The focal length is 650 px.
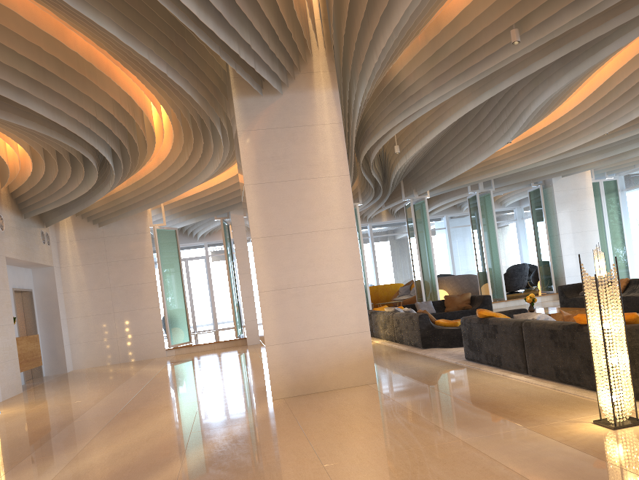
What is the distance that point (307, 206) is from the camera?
7.66 m

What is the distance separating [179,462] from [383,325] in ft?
26.6

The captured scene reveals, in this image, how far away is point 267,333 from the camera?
745 centimetres

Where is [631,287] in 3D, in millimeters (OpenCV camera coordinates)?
(6250, 934, 12598)

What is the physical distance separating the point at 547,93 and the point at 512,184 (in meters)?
10.5

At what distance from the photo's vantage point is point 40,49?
674 centimetres

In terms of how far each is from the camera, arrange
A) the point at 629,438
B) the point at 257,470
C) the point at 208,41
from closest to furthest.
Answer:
1. the point at 629,438
2. the point at 257,470
3. the point at 208,41

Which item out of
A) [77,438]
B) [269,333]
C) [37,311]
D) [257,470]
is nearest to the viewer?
[257,470]

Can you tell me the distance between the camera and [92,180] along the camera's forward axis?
11.6m

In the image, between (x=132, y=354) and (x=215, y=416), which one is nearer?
(x=215, y=416)

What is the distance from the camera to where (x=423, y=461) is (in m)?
4.06

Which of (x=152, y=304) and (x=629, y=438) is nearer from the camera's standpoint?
(x=629, y=438)

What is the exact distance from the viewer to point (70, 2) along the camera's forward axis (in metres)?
5.00

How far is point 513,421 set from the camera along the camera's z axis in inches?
188

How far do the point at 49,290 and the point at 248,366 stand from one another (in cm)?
701

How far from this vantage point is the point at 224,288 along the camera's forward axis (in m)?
24.5

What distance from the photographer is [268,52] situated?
7.01 m

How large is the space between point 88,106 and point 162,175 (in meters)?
5.19

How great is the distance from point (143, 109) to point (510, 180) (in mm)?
12121

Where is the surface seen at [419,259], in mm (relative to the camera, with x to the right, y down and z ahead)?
(2801, 542, 18009)

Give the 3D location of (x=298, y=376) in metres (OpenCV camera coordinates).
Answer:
(-0.25, 1.58, 7.45)

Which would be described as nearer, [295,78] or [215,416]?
[215,416]

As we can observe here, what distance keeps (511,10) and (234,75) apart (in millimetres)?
3145
